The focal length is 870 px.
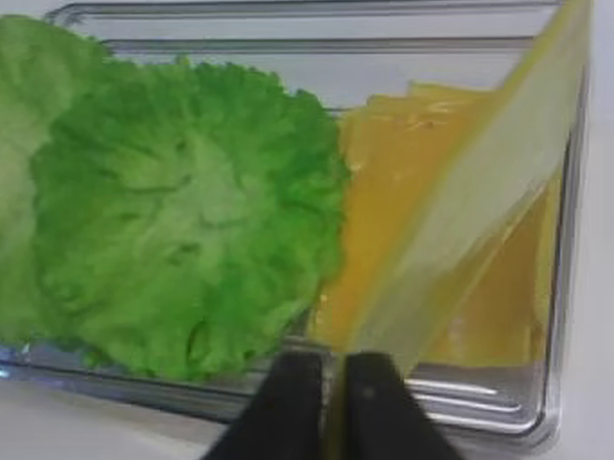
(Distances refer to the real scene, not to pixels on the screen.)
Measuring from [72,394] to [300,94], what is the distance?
0.143 meters

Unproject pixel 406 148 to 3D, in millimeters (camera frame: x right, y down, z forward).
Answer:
(34, -28, 296)

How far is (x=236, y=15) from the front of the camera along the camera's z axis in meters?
0.358

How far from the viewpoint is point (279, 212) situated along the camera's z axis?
0.998 ft

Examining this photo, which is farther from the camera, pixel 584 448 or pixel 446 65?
pixel 446 65

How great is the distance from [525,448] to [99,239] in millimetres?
159

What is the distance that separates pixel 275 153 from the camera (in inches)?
12.28

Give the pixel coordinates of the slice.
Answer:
(478, 193)

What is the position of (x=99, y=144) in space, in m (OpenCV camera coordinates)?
(-0.073, -0.030, 0.313)

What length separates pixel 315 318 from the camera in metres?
0.289

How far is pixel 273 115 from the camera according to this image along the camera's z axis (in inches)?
12.44

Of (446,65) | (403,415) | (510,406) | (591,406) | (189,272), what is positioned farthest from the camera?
(446,65)

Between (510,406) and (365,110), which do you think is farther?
(365,110)

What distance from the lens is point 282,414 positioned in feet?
0.320

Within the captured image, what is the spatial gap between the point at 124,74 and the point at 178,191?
0.048 meters

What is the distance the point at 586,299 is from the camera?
0.970 feet

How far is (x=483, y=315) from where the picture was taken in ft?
0.821

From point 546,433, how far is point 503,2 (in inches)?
6.41
